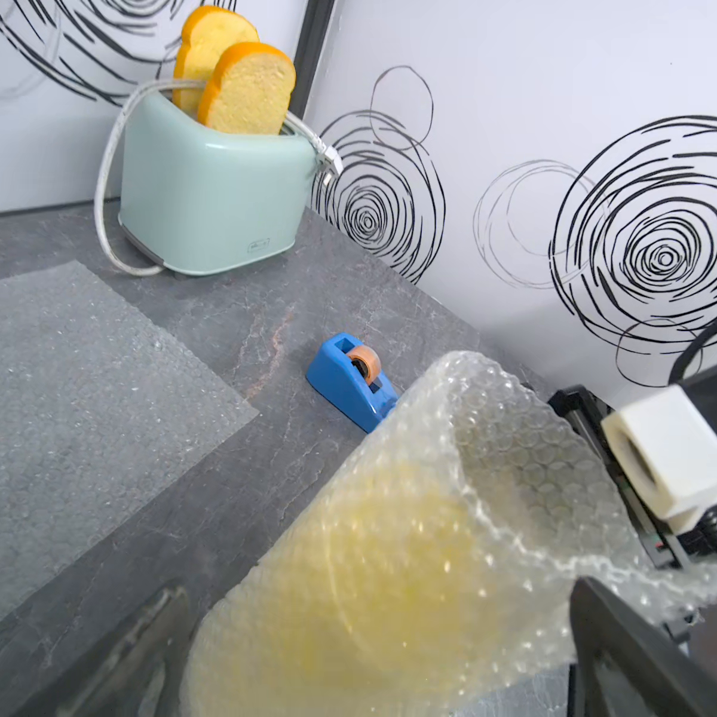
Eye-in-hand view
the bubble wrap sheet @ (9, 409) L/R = Left.
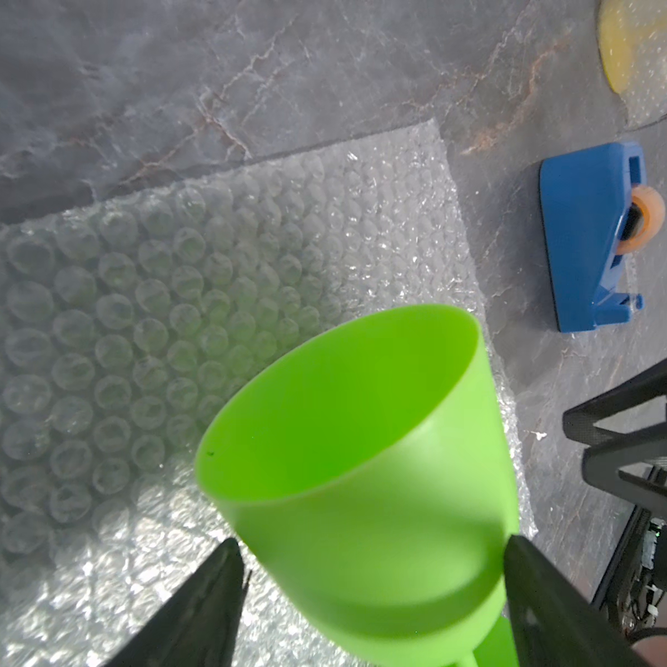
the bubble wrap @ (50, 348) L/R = Left.
